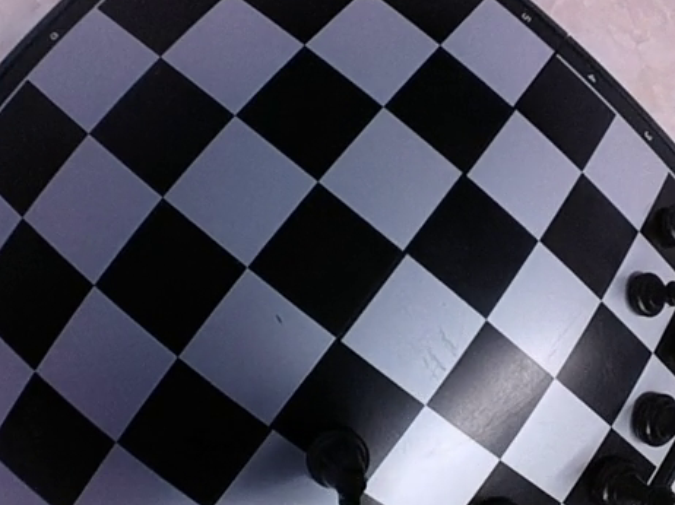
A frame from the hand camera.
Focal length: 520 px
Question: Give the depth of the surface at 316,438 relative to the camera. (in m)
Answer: 0.138 m

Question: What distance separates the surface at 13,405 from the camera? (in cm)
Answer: 12.7 cm

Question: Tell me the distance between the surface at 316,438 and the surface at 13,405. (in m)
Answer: 0.091 m

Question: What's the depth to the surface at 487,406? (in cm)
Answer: 14.7 cm

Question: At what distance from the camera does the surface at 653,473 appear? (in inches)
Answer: 6.1 in

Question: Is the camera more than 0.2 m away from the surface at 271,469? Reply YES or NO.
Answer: NO

